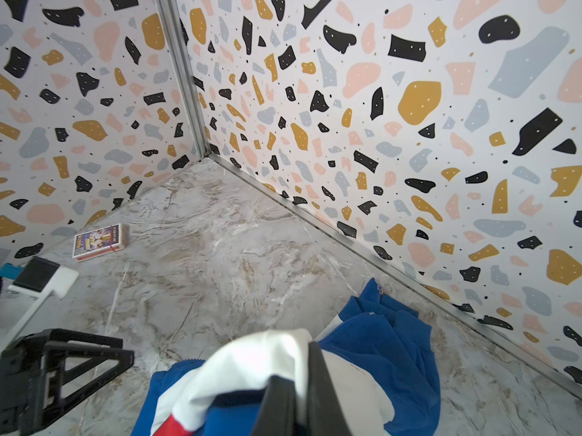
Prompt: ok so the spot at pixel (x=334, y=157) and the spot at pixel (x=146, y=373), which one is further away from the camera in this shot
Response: Ranking the spot at pixel (x=334, y=157) and the spot at pixel (x=146, y=373) by depth, the farther comes out as the spot at pixel (x=334, y=157).

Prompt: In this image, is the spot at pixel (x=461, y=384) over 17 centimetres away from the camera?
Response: yep

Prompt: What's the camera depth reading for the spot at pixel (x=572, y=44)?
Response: The spot at pixel (x=572, y=44) has a depth from the camera of 24.5 centimetres.

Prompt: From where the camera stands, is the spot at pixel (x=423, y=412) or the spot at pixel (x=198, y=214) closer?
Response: Comparing the spot at pixel (x=423, y=412) with the spot at pixel (x=198, y=214), the nearer to the camera is the spot at pixel (x=423, y=412).

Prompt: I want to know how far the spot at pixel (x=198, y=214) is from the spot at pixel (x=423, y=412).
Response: Straight-line distance, the spot at pixel (x=198, y=214) to the spot at pixel (x=423, y=412): 58.1 centimetres.

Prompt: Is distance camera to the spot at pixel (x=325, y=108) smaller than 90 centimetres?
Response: yep

